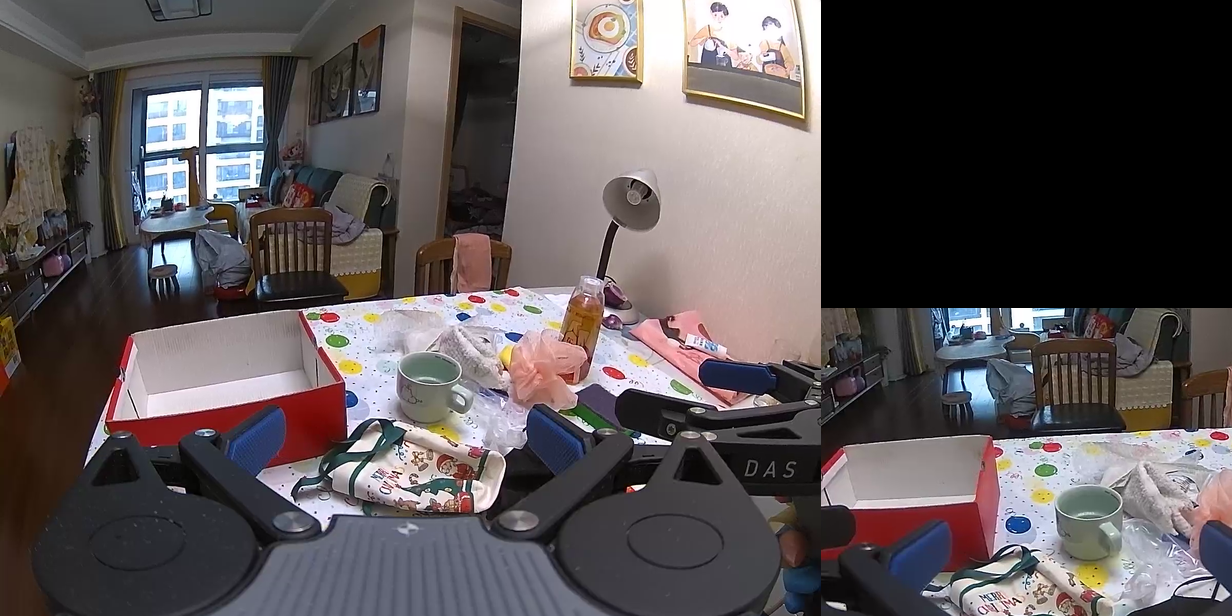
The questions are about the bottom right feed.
Ranking the Christmas-print drawstring pouch at column 1033, row 599 and the grey knitted sock at column 1151, row 492 by depth, the farther comes out as the grey knitted sock.
The pale green mug at column 1090, row 521 sits 46.0 cm from the camera.
The Euclidean distance from the open red cardboard box at column 915, row 489 to the grey knitted sock at column 1151, row 492 measures 39.6 cm.
The depth of the open red cardboard box at column 915, row 489 is 64.5 cm.
